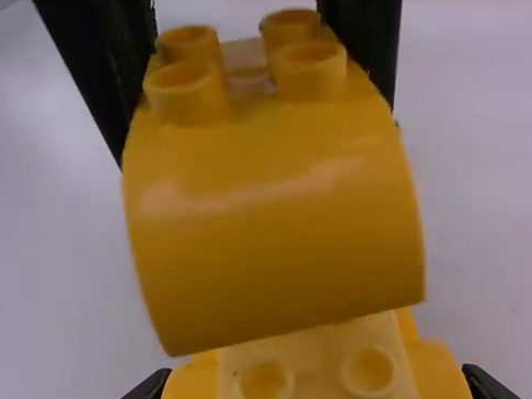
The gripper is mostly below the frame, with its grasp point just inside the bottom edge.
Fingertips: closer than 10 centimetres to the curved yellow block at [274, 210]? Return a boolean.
true
